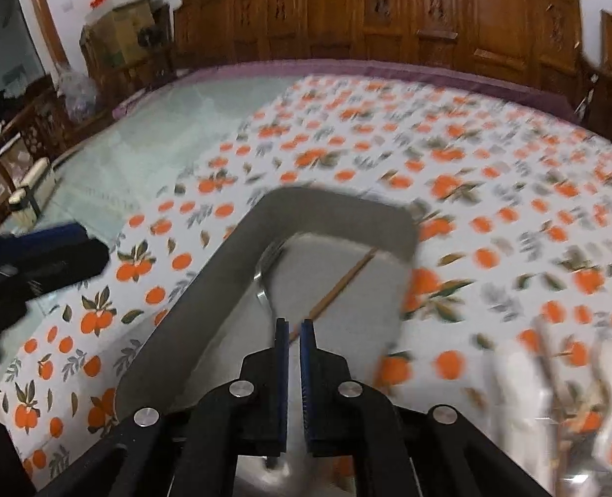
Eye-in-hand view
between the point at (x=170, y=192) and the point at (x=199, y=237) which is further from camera The point at (x=170, y=192)
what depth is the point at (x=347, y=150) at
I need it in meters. About 0.363 m
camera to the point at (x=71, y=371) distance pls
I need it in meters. About 0.200 m
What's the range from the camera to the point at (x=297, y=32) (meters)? About 1.132 m
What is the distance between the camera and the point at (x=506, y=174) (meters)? About 0.294 m
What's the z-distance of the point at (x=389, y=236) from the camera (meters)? About 0.223 m
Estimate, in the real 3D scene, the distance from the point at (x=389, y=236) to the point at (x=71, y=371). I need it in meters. About 0.303 m
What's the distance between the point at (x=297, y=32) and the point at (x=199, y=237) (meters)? About 1.290 m
